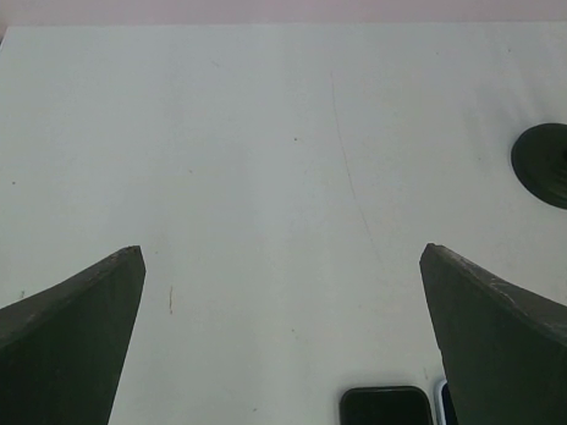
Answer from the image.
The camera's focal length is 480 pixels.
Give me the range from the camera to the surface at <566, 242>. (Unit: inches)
roughly 19.5 inches

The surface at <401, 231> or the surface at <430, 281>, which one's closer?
the surface at <430, 281>

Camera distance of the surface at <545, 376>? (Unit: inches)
roughly 3.1 inches

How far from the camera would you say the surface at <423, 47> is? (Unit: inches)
roughly 24.8 inches

